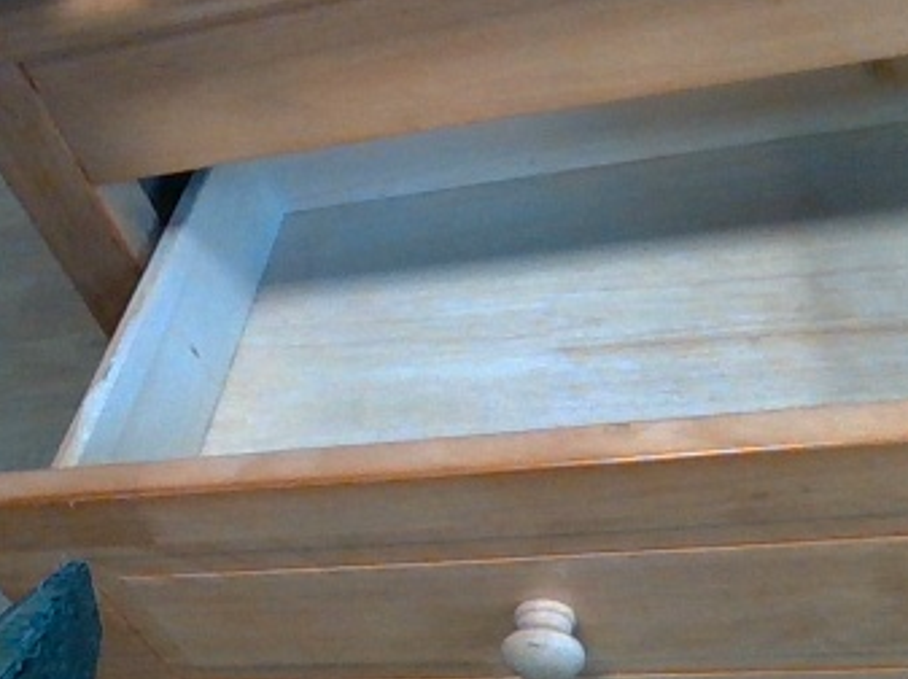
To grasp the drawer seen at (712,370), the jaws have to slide right.
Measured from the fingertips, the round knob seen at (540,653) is 228 millimetres away.
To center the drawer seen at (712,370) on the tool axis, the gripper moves 104 millimetres right and 153 millimetres down.
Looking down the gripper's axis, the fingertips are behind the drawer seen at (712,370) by 294 millimetres.
